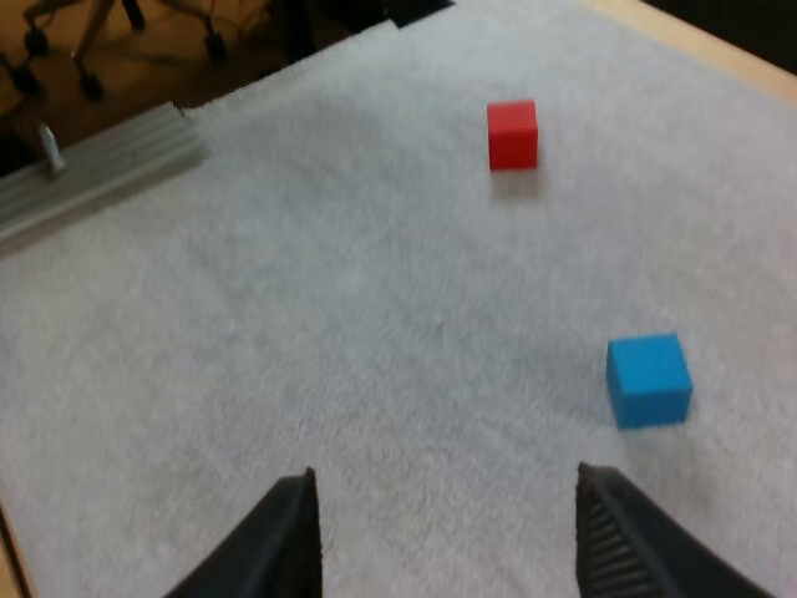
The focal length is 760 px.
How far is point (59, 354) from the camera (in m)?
0.560
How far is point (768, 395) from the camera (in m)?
0.474
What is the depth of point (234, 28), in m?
2.368
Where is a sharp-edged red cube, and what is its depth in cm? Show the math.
Location: (513, 118)
Endpoints: (511, 103), (514, 169)
Size in the image = √((514 - 511)² + (169 - 103)²) = 66 px
True size ≈ 5.3 cm
Distance from the camera = focal length × true size / size in the image = 760 × 5.3 / 66 = 61.0 cm
